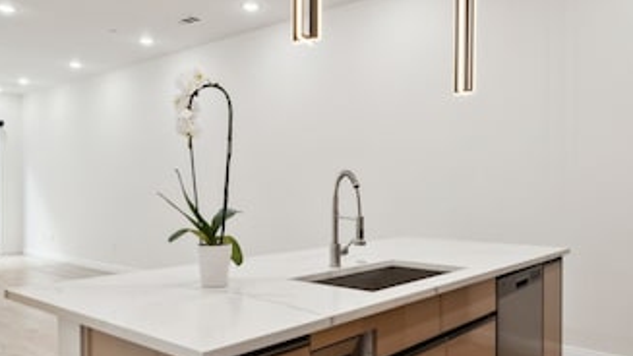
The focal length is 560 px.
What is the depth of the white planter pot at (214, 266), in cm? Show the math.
Opposite edges: (215, 244), (215, 288)
Actual span ≈ 15.2 cm
Span in the image = 288 − 244 = 44 px
Depth = focal length × actual span ÷ span in the image = 560 × 15.2 ÷ 44 = 193.5 cm
